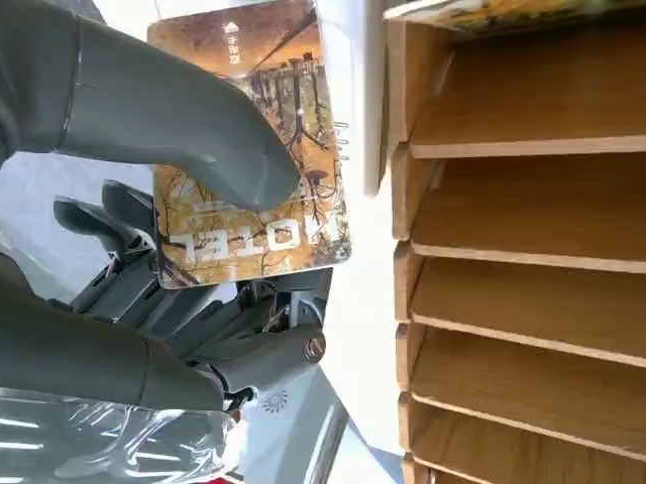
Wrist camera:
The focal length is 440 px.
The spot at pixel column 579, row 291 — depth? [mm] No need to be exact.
113
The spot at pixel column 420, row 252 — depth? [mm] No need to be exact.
112
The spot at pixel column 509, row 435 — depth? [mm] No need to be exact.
138
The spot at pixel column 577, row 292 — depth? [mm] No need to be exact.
113
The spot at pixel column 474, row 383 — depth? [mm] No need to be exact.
127
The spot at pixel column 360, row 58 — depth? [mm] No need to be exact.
137
